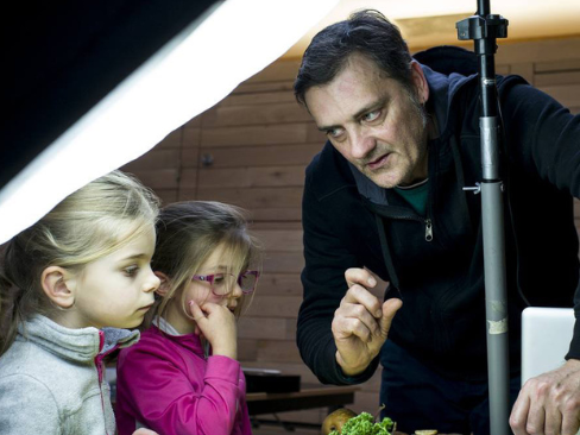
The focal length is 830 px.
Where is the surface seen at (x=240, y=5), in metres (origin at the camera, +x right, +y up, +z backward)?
(-0.02, 0.09, -0.37)

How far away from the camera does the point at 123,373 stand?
61.0 inches

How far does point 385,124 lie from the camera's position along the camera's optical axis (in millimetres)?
1478

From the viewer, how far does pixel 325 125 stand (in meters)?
1.50

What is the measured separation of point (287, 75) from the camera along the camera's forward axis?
4655 mm

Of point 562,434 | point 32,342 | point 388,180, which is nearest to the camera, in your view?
point 562,434

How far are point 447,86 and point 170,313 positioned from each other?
695 millimetres

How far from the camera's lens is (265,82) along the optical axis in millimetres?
4737

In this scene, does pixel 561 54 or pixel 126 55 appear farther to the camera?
pixel 561 54

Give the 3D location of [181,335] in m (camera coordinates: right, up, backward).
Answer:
(-0.21, -0.23, -1.62)

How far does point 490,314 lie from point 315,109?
0.63 meters

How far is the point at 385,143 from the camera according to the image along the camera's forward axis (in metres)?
1.47

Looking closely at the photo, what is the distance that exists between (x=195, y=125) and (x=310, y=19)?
4491mm

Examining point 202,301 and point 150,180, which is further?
point 150,180

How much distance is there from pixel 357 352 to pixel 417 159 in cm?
39

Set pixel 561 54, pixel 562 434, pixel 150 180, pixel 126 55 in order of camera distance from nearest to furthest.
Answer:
pixel 126 55, pixel 562 434, pixel 561 54, pixel 150 180

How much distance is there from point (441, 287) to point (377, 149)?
1.04 feet

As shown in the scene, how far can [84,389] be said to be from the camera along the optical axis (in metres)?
1.23

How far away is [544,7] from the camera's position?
3900 millimetres

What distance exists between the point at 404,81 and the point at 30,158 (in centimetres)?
126

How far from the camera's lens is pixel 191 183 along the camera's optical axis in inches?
191

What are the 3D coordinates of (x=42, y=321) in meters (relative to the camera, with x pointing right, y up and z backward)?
(-0.36, -0.15, -1.23)

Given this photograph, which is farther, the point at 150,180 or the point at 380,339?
the point at 150,180
